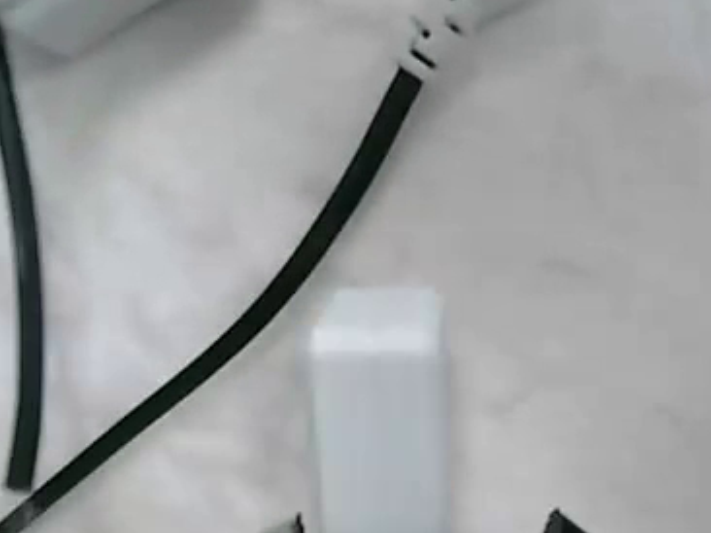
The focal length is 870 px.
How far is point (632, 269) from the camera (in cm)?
15.6
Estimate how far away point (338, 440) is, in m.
0.149
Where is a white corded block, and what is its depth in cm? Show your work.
Pixel: (377, 434)
Edges: (314, 453), (449, 443)
Apparent size = √((449 − 314)² + (453 − 443)²) = 135 px
Real size ≈ 2.3 cm
Depth = focal length × real size / apparent size = 870 × 2.3 / 135 = 14.8 cm
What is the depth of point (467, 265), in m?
0.163
